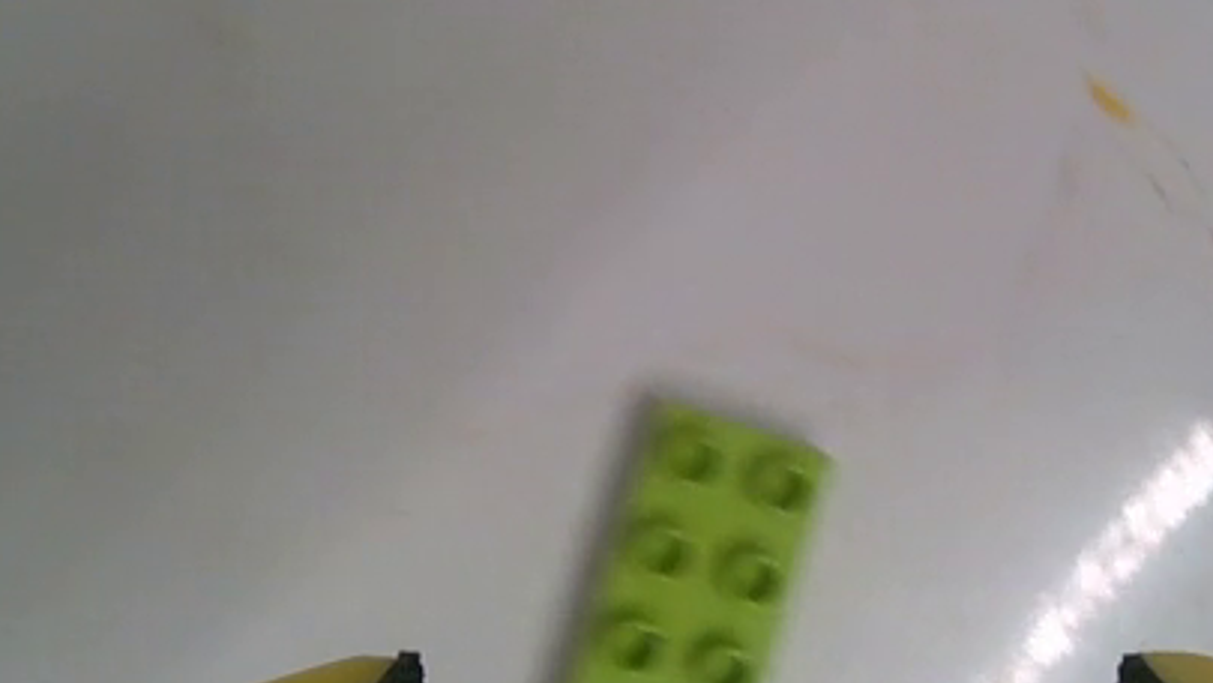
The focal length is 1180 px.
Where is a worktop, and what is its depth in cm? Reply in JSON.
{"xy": [387, 7], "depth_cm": 20.5}
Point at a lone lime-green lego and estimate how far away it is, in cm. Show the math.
Pixel: (690, 603)
Edge pixels: (581, 571), (781, 634)
Span in pixels = √((781 - 581)² + (634 - 571)²) = 210 px
Actual span ≈ 3.6 cm
Depth = focal length × actual span / span in pixels = 1180 × 3.6 / 210 = 20.2 cm
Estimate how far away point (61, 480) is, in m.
0.189
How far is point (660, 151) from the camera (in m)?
0.213
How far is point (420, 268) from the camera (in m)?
0.203
